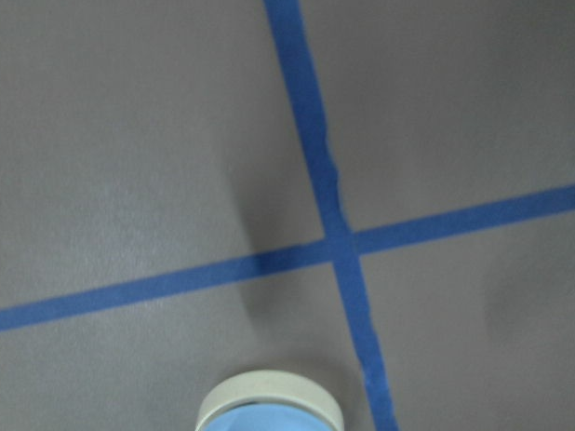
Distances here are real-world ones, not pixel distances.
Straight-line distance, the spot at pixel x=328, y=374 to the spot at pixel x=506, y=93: 13.5 cm.
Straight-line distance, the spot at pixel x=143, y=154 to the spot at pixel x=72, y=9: 5.1 cm.
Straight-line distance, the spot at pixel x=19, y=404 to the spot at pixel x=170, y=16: 19.5 cm.
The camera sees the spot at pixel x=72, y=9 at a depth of 13.8 cm.
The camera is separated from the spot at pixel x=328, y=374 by 19.4 cm.
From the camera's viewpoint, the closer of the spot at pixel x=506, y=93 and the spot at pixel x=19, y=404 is the spot at pixel x=506, y=93.
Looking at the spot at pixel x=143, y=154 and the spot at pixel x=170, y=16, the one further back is the spot at pixel x=143, y=154.
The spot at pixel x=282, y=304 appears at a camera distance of 18.1 cm.
